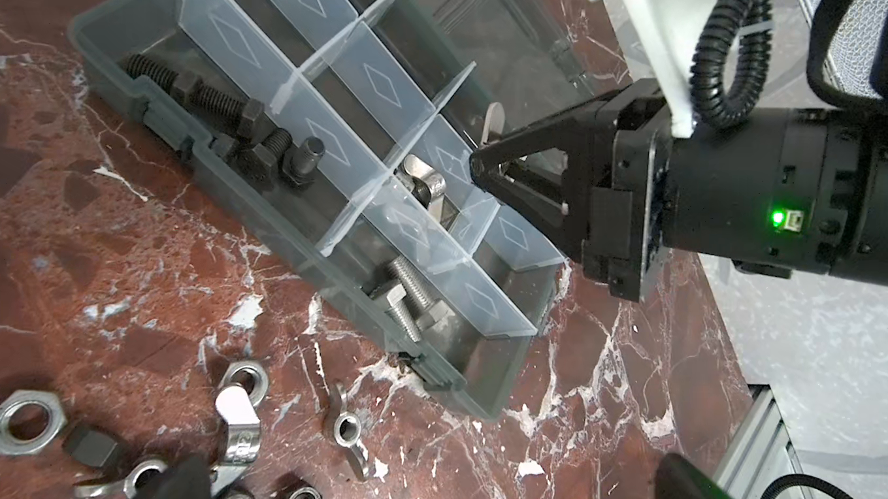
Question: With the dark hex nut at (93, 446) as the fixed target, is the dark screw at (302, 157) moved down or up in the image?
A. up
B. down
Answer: B.

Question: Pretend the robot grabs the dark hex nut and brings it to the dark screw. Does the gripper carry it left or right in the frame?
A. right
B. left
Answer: A.

